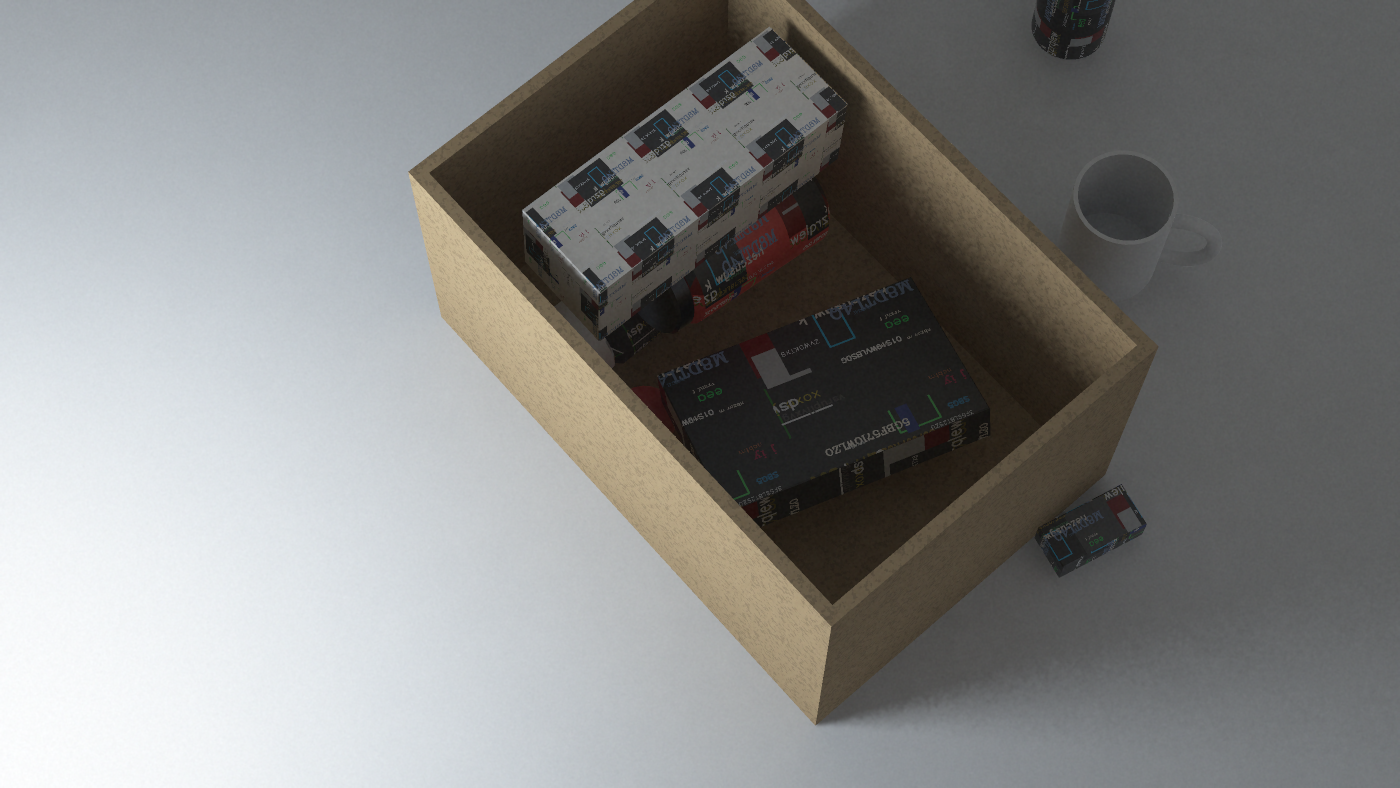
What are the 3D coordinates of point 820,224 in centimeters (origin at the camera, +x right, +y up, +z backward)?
(7.8, 11.0, -170.8)

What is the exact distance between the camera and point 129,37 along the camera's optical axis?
187.2 centimetres

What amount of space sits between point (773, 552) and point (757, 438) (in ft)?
0.58

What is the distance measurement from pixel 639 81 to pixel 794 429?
0.25 meters

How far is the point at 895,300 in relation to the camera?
1715 mm

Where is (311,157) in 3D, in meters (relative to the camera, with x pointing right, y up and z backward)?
(-0.272, 0.165, -1.837)

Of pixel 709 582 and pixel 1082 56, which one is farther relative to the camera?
pixel 1082 56

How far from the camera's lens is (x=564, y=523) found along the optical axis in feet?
5.70

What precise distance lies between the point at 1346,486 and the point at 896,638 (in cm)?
33.2

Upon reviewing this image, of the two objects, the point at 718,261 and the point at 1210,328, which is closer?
the point at 718,261

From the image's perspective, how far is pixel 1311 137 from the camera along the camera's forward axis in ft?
6.04

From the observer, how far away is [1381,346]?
1783 mm

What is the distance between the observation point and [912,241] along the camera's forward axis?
67.99 inches

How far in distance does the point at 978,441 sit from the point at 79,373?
1.993 ft

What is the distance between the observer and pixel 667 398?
5.550 ft

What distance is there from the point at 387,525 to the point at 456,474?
0.187 ft

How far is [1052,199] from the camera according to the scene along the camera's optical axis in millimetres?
1825

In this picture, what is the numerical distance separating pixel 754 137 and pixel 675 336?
0.21 m

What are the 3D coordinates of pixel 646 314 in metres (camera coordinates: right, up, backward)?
(-0.034, 0.051, -1.695)

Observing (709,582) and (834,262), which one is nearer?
(709,582)

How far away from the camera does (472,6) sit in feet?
6.17
